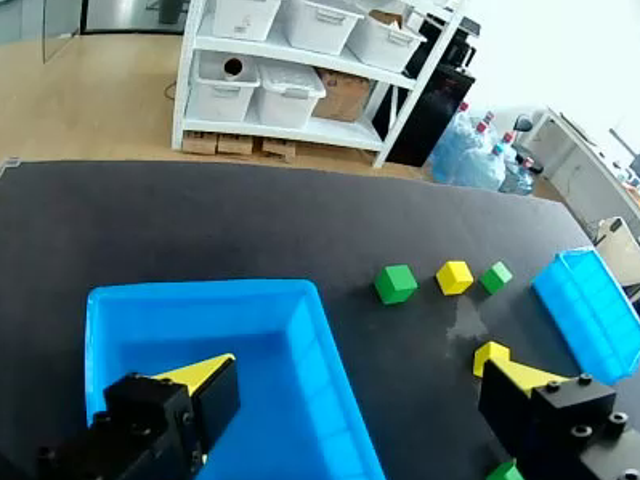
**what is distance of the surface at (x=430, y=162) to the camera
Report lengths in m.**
2.02 m

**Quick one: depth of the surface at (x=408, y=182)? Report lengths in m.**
0.53 m

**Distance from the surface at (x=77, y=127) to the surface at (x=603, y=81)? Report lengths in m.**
4.37 m

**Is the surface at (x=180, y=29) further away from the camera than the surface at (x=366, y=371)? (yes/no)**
yes

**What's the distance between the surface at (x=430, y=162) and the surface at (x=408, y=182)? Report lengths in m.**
1.64 m

